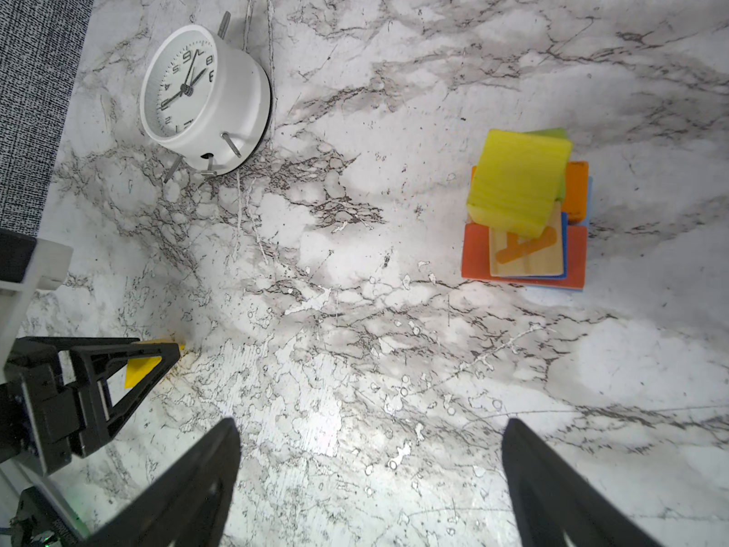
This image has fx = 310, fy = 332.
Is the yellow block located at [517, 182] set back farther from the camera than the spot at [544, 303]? no
